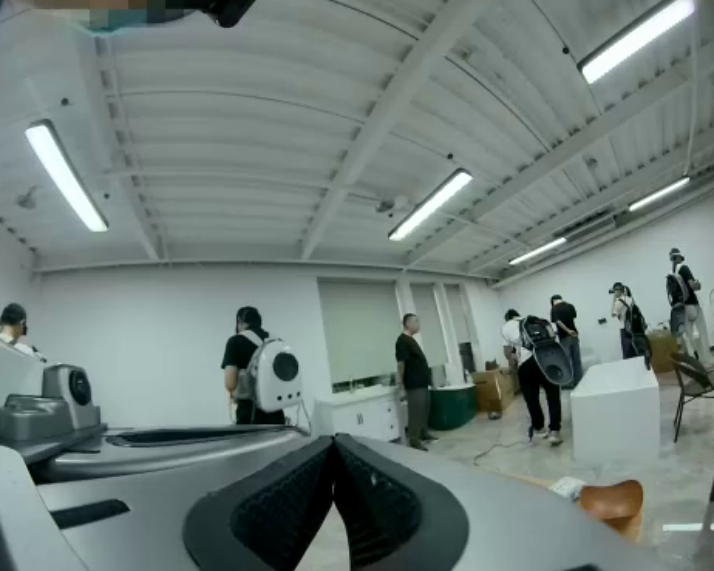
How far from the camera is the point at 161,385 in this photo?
199.0 cm

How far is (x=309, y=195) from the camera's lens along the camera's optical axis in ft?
7.932

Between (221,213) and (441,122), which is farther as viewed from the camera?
(221,213)

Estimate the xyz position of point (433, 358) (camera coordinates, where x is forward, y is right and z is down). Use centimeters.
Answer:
(416.4, 145.7, 134.2)

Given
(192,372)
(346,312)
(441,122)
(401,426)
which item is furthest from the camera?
(346,312)

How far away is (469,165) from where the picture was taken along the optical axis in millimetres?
2319

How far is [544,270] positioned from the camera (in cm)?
452.9

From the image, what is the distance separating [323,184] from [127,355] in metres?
2.954

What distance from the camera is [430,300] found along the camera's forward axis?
4.646m

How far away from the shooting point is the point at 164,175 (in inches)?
64.53

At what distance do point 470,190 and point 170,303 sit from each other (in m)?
3.945

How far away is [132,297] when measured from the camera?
2.178 meters

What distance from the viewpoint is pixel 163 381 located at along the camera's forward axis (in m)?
2.010

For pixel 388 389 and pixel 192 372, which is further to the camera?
pixel 388 389

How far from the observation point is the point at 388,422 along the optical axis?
2597 millimetres

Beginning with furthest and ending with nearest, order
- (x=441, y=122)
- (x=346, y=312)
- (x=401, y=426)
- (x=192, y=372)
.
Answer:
(x=346, y=312) → (x=401, y=426) → (x=192, y=372) → (x=441, y=122)

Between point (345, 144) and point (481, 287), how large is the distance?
472.0 centimetres

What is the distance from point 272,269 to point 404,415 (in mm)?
2693

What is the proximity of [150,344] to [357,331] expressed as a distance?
2891 millimetres

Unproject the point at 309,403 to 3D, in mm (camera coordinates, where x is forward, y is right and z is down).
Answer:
(2689, -590, 1506)

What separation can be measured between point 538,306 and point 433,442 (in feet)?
13.248

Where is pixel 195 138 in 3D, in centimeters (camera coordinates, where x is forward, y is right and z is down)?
(146.3, -120.6, -120.5)

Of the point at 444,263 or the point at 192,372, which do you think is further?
the point at 444,263
